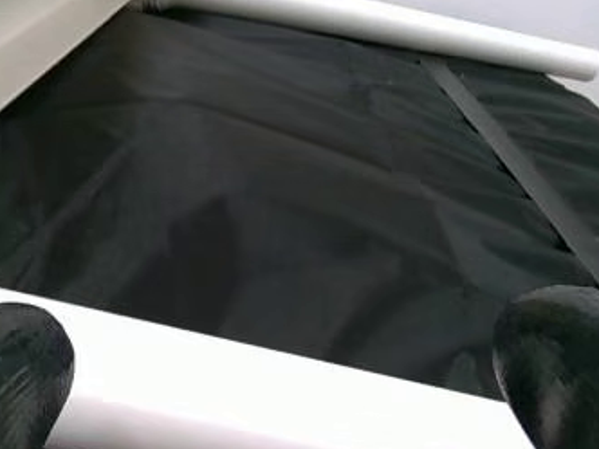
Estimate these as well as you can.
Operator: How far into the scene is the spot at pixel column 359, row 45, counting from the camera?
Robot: 566 millimeters.
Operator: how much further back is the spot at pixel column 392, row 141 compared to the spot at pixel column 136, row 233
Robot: 144 millimeters.
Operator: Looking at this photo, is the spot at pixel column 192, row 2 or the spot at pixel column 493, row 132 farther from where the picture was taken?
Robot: The spot at pixel column 192, row 2.
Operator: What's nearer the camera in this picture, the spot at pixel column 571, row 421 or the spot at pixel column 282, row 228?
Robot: The spot at pixel column 571, row 421.
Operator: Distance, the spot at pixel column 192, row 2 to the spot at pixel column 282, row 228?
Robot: 362 millimeters.
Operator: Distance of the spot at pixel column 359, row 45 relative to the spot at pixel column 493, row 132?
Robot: 162 millimeters.
